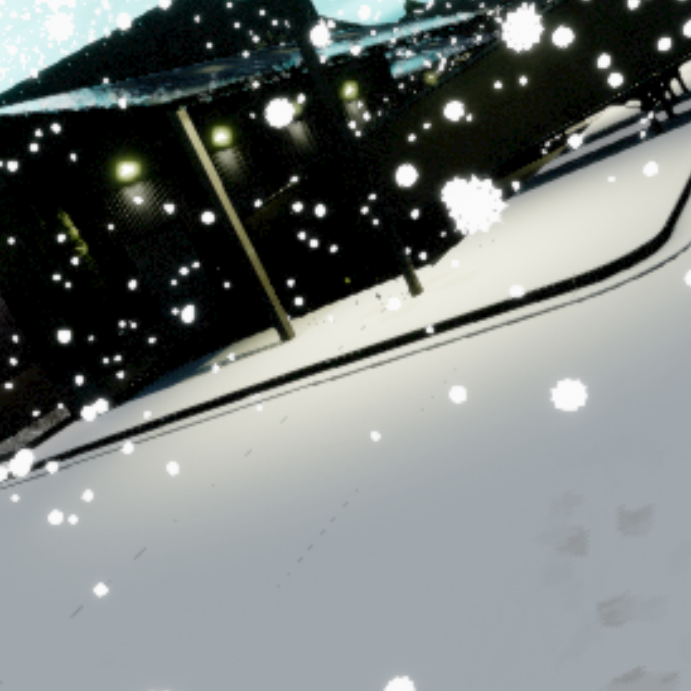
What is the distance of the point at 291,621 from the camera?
6303 mm

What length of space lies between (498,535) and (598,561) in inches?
39.2

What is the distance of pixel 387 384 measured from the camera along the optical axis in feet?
38.6

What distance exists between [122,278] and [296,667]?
18.0m

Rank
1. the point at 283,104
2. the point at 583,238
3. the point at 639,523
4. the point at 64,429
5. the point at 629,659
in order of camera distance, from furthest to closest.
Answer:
1. the point at 64,429
2. the point at 583,238
3. the point at 639,523
4. the point at 283,104
5. the point at 629,659

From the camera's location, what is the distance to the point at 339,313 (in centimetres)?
1791

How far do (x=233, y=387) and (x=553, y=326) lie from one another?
6.70 meters

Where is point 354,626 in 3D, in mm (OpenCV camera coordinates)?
(49, 2090, 5810)

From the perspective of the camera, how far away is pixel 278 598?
6.78 meters

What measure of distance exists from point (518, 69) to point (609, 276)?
38.2 feet

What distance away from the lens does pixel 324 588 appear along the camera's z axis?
21.6 ft

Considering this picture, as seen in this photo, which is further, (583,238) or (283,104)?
(583,238)

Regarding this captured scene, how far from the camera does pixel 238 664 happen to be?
601 cm

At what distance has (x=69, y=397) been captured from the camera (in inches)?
845

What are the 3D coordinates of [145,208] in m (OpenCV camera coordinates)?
(-5.98, -3.94, 23.69)

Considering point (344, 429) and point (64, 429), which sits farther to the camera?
point (64, 429)

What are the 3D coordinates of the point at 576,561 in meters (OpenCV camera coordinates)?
(1.51, 1.46, 5.45)

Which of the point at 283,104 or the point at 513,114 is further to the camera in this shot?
the point at 513,114

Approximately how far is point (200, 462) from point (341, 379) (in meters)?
2.71

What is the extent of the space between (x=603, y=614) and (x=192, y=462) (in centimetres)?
871

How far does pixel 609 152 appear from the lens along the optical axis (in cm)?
2223

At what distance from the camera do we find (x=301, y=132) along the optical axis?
3193cm

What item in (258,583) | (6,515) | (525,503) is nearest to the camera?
(525,503)
